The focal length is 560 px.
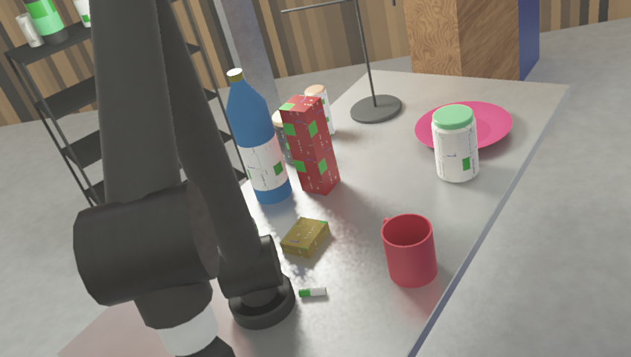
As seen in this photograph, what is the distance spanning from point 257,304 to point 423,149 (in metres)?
0.57

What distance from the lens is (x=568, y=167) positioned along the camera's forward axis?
2568 mm

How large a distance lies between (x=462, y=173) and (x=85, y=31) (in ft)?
5.17

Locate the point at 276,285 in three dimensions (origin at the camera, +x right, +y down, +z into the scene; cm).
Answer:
(-6.6, 18.0, 94.5)

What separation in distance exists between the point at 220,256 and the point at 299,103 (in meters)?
0.39

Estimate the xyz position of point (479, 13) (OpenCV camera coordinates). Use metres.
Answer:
(0.657, -0.663, 2.242)

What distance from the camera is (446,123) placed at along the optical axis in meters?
1.11

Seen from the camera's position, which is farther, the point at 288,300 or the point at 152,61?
the point at 288,300

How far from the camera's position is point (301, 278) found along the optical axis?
105.6cm

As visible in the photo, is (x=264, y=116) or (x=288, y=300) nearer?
(x=288, y=300)

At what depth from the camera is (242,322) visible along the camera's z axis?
0.97 m

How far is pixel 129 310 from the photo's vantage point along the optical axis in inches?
42.91

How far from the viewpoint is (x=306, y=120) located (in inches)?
45.00

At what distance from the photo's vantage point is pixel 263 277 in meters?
0.93

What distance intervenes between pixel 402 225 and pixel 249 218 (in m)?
0.28

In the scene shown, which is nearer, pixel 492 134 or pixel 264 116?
pixel 264 116

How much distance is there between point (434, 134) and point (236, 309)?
526 millimetres

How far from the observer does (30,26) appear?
2.03 metres

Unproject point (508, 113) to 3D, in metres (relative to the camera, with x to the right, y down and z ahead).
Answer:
(0.455, -0.153, 1.320)

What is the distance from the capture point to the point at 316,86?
4.632ft

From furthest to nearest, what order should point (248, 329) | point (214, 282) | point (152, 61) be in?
point (214, 282) → point (248, 329) → point (152, 61)

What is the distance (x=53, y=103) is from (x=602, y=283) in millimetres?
2155

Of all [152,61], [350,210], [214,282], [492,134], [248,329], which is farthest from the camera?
[492,134]
